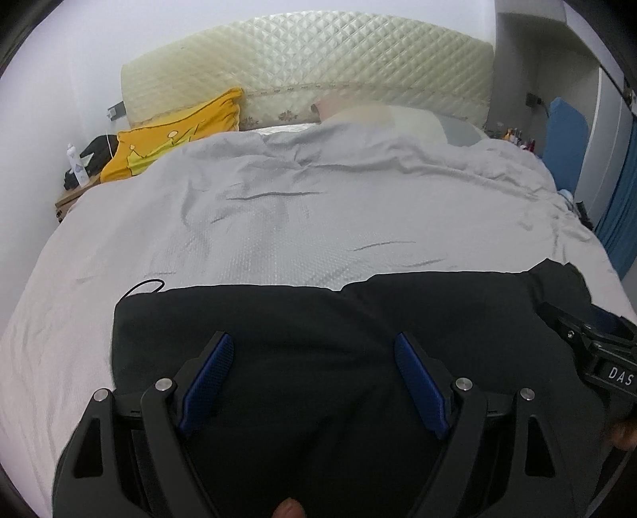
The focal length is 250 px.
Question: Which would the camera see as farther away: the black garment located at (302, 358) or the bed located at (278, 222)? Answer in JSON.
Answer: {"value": "bed"}

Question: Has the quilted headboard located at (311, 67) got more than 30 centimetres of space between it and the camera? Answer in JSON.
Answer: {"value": true}

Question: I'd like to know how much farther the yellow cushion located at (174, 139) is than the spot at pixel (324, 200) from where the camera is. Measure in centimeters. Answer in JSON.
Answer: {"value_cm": 25.7}

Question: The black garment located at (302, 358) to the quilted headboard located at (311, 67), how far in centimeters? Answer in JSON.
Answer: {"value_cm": 104.7}

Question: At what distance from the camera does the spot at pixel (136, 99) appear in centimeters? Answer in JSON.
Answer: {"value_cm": 69.8}

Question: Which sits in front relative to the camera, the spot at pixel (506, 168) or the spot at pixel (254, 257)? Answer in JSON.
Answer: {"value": "spot at pixel (254, 257)"}

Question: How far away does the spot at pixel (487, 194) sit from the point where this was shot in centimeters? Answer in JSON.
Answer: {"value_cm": 44.5}

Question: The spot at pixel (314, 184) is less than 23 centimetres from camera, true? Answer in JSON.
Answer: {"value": false}

